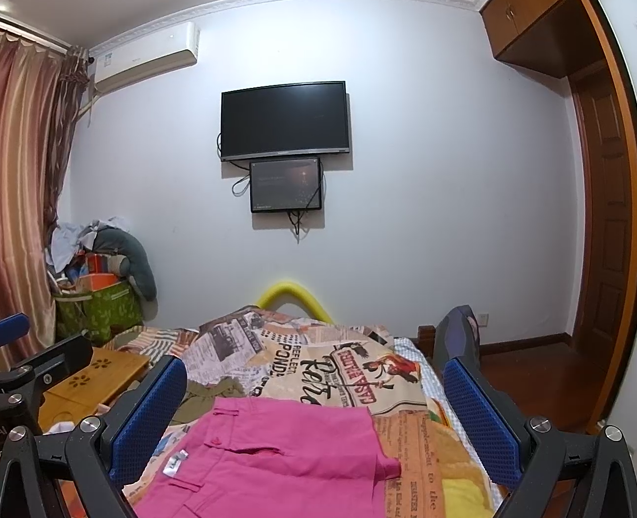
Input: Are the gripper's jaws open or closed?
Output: Wide open
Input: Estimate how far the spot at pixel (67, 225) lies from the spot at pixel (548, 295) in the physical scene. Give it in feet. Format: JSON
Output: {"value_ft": 11.8}
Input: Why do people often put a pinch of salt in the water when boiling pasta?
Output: They add salt so that the pasta takes on flavor as it cooks.
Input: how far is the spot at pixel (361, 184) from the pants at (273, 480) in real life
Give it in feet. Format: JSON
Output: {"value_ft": 5.2}
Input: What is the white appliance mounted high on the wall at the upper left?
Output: It is an air conditioner.
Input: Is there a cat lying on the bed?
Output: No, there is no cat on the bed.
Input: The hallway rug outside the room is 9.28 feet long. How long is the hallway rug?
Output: The hallway rug is 9.28 feet long.
